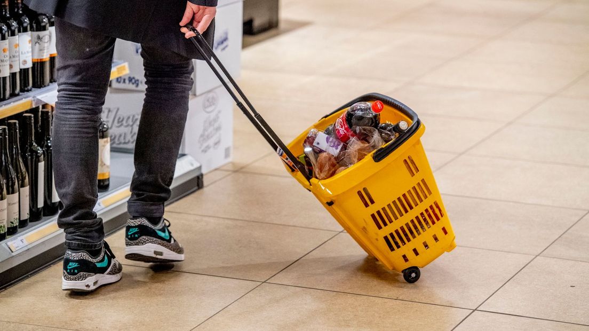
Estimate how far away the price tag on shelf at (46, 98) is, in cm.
546.5
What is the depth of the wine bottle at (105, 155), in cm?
627.3
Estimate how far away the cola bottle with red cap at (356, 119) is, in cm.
505.1
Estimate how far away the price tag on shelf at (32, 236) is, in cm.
541.8
